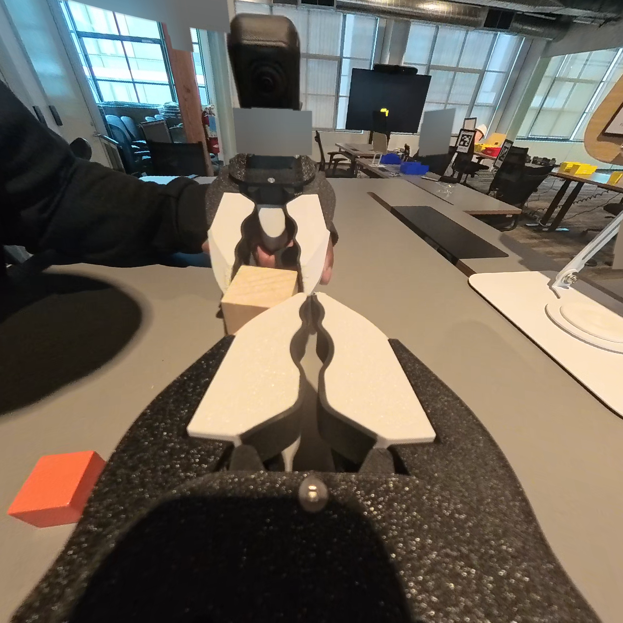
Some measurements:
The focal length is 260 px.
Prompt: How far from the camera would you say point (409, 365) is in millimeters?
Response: Approximately 83mm

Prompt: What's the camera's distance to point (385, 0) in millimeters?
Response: Approximately 4340mm

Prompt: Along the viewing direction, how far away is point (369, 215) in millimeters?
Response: Approximately 535mm

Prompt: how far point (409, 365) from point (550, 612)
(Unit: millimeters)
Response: Approximately 52mm

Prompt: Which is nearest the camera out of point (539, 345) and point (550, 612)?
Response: Point (550, 612)

